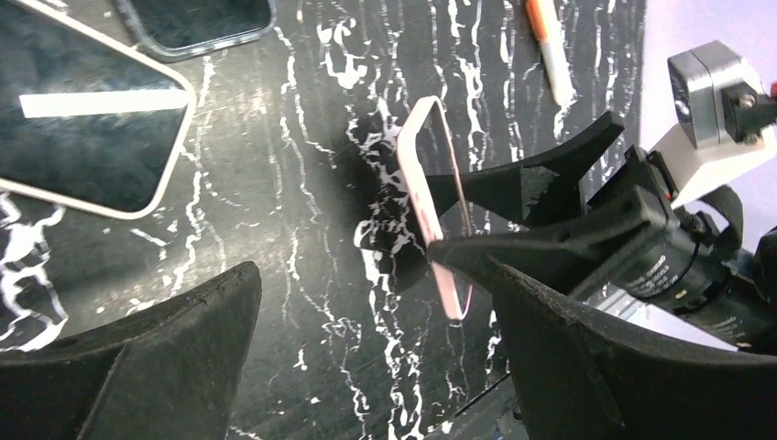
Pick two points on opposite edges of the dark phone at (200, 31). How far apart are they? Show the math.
Physical span ≈ 6.8 cm
Opposite edges: (128, 31), (268, 31)
Span in pixels = 268 − 128 = 140 px
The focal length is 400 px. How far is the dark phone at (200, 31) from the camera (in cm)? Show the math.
Depth = focal length × physical span ÷ span in pixels = 400 × 6.8 ÷ 140 = 19.4 cm
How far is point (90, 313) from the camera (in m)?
0.191
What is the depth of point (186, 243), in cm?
21.5
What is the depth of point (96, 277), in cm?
19.1
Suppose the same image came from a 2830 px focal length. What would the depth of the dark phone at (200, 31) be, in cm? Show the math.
Depth = focal length × physical span ÷ span in pixels = 2830 × 6.8 ÷ 140 = 137.5 cm
